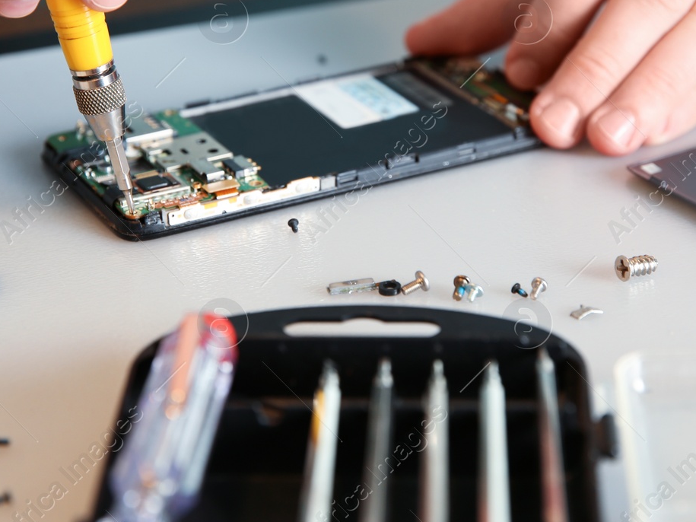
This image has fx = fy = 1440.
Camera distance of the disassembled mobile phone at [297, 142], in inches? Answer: 15.4 inches.
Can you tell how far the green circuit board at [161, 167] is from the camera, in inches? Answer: 14.7 inches.
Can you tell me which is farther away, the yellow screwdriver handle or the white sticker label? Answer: The white sticker label.
